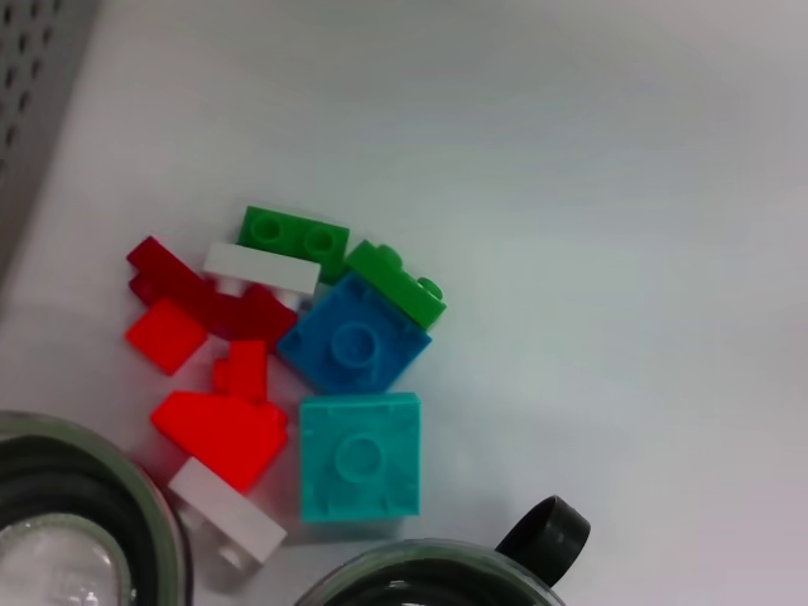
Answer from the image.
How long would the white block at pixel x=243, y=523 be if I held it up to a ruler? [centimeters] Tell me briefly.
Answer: Roughly 3.1 cm at its longest.
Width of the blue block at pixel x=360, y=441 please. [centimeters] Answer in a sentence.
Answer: I'd say 3.1 cm.
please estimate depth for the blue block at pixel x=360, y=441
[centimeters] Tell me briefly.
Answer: Depth: 20.2 cm.
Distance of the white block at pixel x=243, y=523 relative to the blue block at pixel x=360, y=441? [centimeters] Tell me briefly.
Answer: Best guess: 3.6 cm.
